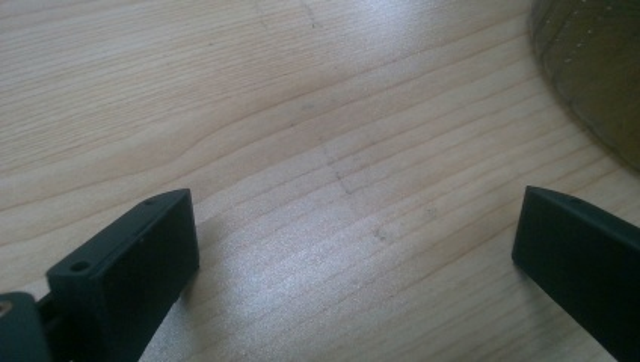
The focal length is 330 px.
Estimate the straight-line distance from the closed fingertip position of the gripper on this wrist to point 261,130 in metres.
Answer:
0.040

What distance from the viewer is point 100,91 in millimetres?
125

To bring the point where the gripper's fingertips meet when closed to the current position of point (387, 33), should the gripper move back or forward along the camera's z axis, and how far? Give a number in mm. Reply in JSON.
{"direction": "forward", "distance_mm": 24}

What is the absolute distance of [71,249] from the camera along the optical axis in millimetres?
99

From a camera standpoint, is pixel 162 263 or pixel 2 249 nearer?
pixel 162 263

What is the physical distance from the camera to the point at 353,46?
0.135 m

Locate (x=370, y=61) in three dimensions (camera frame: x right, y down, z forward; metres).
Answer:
(0.020, -0.048, 0.131)

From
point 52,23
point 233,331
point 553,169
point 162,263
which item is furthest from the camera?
point 52,23

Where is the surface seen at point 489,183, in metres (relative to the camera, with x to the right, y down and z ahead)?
(0.056, 0.001, 0.108)

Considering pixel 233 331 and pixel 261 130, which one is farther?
pixel 261 130

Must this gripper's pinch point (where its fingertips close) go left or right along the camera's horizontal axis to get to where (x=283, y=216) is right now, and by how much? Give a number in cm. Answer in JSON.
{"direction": "left", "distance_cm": 2.1}

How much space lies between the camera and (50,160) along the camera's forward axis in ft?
0.369

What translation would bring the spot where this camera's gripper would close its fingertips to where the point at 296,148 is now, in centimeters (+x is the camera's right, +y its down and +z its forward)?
(-1.8, -1.9, 0.1)

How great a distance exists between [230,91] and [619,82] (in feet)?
0.427

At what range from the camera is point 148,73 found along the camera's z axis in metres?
0.129

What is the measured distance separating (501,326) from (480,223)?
1.16 inches

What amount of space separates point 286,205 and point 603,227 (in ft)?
0.257

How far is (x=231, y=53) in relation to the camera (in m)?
0.133

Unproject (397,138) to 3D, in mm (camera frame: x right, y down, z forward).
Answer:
(27, -15, 116)

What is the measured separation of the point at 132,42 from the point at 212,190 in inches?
3.15

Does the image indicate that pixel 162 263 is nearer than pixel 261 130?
Yes

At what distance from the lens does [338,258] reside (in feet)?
0.322

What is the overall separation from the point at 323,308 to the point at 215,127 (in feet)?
0.238

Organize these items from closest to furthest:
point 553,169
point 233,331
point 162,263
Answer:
1. point 162,263
2. point 233,331
3. point 553,169

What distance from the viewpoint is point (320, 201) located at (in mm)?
106

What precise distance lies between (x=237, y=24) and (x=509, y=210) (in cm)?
12.8

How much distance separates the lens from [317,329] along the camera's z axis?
90mm
